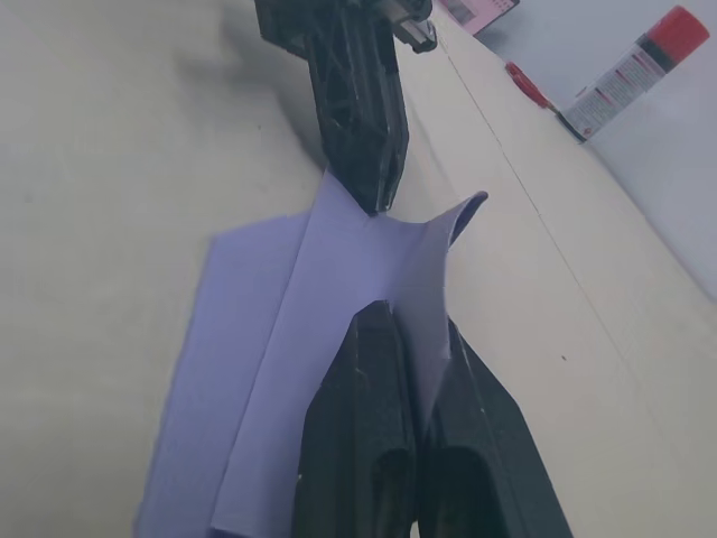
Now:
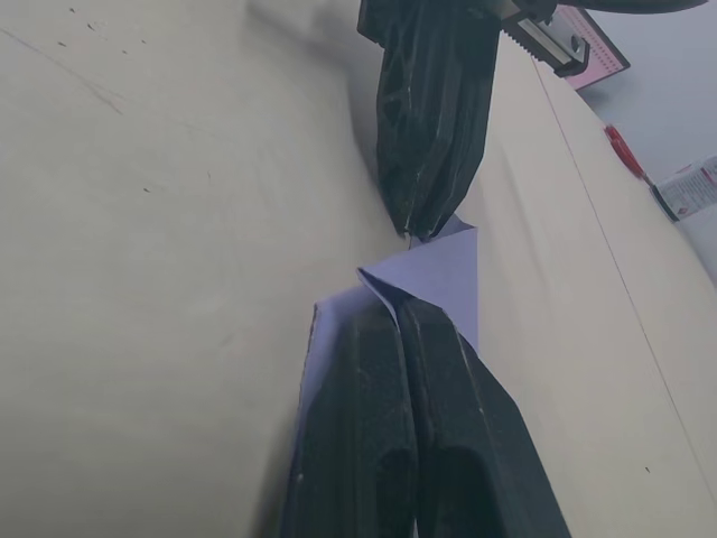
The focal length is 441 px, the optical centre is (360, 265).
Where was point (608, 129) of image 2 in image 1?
[509, 66]
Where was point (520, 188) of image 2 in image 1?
[432, 138]
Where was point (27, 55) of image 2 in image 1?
out of view
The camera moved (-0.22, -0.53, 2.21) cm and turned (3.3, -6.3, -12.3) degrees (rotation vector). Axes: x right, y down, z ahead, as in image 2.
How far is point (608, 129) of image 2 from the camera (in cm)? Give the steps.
In image 1: (509, 66)
Lens distortion: small
Corrected for the turn = (509, 66) rotated by (-3.3, 6.3, 12.3) degrees = (599, 129)
Parallax in x = 599 - 608 = -9 px, too small to triangulate
Depth by eye ≈ 59.0 cm
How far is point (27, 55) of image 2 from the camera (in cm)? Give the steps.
In image 1: out of view, so can't triangulate
Depth by eye ≈ 8.9 cm
